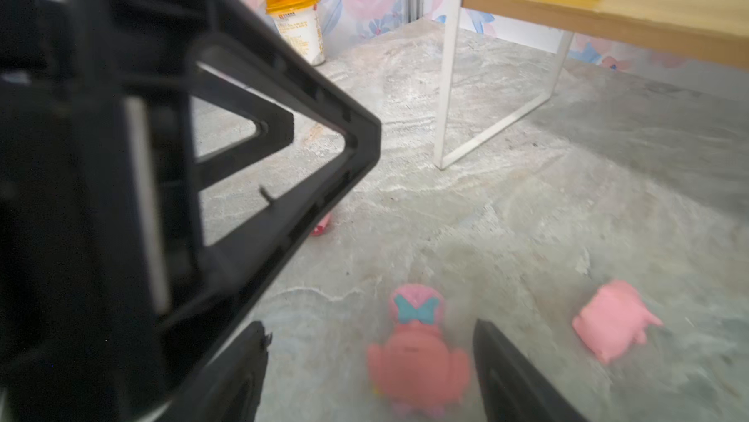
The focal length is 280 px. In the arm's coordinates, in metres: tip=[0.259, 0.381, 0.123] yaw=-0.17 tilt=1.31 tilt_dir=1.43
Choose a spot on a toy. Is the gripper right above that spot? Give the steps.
Toy: at (418, 372)
Going straight down, the gripper lands at: (392, 406)
Offset right in the image ≈ 0.015 m
Offset up in the image ≈ 0.011 m
Image right, in the arm's axes = (cos(yaw), sin(yaw)) = (cos(-0.17), sin(-0.17)) = (0.986, -0.169)
Image up, in the arm's axes = (-sin(yaw), cos(yaw)) = (0.169, 0.986)
Move = offset right × image right + offset up × image up = 0.015 × (0.986, -0.169) + 0.011 × (0.169, 0.986) = (0.017, 0.008) m
Goal = tip + move = (0.259, 0.381) + (0.017, 0.008) = (0.276, 0.389) m
Distance to move = √(0.017² + 0.008²) = 0.019 m
Lined up (within 0.02 m)? 0.019 < 0.02, so yes
